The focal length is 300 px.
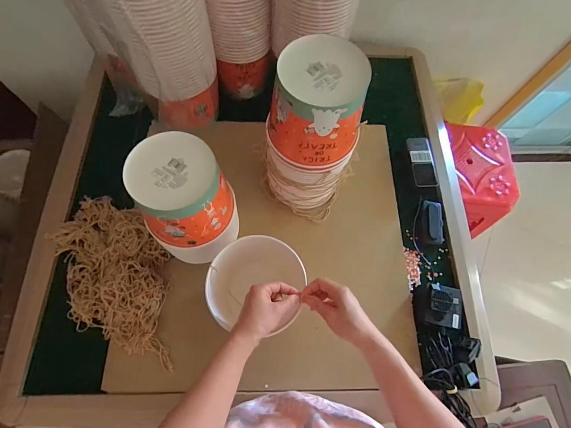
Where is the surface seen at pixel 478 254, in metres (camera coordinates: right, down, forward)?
(0.917, 0.192, 1.431)

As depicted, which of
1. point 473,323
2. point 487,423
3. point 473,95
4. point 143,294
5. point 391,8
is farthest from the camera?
point 473,95

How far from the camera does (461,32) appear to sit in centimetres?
106.4

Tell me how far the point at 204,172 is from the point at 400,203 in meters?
0.470

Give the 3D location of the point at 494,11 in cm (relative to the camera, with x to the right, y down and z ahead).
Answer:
(69.6, -67.2, 100.0)

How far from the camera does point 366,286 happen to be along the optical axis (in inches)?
25.27

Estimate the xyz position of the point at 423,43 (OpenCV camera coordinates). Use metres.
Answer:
(0.501, -0.619, 1.093)

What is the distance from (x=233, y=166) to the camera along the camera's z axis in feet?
2.148

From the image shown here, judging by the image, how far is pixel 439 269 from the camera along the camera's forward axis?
667mm

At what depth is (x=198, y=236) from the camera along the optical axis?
0.498 metres

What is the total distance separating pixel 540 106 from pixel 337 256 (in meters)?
1.473

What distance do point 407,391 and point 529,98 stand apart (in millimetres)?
1428

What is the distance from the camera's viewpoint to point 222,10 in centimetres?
56.5

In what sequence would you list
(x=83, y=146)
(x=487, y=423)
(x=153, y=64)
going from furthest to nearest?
(x=487, y=423) > (x=83, y=146) > (x=153, y=64)

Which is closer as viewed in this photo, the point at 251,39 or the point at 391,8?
the point at 251,39

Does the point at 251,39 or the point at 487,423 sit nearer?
the point at 251,39

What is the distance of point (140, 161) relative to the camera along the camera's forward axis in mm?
433

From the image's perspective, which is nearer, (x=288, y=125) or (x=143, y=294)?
(x=288, y=125)

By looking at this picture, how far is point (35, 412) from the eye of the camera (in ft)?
1.776

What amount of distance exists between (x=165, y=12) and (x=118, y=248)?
414mm

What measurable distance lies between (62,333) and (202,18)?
25.78 inches

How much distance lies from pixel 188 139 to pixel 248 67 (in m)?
0.346

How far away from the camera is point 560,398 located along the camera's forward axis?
33.97 inches
